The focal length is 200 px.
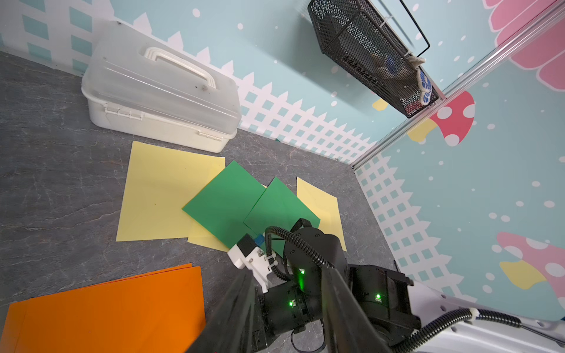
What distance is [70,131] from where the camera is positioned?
341mm

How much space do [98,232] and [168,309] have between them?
15.0 cm

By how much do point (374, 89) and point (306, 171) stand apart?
33.9 cm

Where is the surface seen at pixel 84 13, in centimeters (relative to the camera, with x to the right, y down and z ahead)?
(-36.9, -27.2, 36.1)

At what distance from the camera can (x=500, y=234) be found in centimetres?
60.6

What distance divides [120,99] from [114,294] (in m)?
0.284

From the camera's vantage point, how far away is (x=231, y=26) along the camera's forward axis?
1.438 feet

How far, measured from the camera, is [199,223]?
0.387 metres

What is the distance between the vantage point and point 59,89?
1.202 ft

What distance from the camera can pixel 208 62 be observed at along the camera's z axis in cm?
48.1

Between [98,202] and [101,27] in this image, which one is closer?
[98,202]

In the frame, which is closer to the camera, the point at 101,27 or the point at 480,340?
the point at 480,340

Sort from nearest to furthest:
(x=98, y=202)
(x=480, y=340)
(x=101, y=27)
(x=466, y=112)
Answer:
1. (x=480, y=340)
2. (x=98, y=202)
3. (x=101, y=27)
4. (x=466, y=112)

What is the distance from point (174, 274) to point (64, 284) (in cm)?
12.5

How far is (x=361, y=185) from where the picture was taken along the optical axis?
3.291 feet

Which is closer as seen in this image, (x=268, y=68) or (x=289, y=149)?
(x=268, y=68)

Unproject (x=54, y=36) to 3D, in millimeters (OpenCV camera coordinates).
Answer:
(-439, -241, 375)

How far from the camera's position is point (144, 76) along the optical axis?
0.330m

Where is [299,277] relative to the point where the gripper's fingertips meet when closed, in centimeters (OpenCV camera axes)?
(1.7, 7.1, 14.6)

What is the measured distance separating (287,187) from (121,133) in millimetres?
412

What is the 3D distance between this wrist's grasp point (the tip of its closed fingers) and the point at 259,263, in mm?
250

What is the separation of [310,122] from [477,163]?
0.584 metres

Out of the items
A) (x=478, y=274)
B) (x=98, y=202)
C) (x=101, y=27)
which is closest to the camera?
(x=98, y=202)

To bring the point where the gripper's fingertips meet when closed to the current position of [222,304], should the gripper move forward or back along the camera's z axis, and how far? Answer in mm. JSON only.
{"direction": "back", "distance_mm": 22}

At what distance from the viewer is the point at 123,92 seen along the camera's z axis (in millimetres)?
330

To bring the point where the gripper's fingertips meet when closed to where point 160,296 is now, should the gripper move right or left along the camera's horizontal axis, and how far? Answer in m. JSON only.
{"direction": "left", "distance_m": 0.188}

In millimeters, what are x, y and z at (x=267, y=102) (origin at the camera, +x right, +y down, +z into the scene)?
(-56, -201, 616)
